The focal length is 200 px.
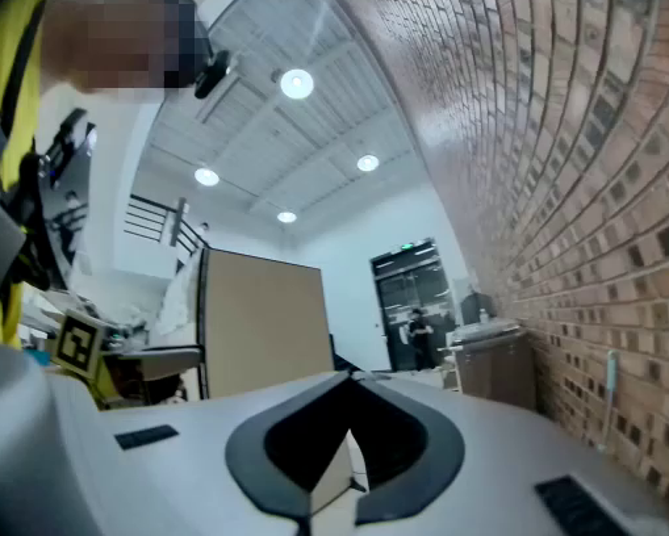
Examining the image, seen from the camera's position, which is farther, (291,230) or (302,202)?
(291,230)

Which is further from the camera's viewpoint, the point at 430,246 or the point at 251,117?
the point at 430,246

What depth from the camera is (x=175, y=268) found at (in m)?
2.878

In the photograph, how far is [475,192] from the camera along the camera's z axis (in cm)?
128.5

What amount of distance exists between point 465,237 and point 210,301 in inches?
123.24

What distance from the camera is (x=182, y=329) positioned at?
3.521 ft

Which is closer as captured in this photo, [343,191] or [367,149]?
[367,149]

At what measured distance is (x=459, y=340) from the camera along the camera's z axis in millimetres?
1077

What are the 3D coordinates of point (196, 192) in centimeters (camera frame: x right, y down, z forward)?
(-367.3, -200.1, 460.6)

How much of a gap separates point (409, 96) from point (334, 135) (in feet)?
9.088

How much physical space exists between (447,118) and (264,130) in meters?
4.097

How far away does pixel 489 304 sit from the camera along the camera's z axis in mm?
2052

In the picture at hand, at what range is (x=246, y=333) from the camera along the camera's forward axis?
108.3 cm

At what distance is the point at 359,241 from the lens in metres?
5.700

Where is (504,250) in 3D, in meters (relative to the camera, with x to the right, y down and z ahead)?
(1.115, -0.126, 1.053)

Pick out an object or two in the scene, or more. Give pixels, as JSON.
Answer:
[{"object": "mop handle", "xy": [609, 388]}]

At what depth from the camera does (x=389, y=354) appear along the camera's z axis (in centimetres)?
474.6

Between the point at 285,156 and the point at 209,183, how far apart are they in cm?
201.6
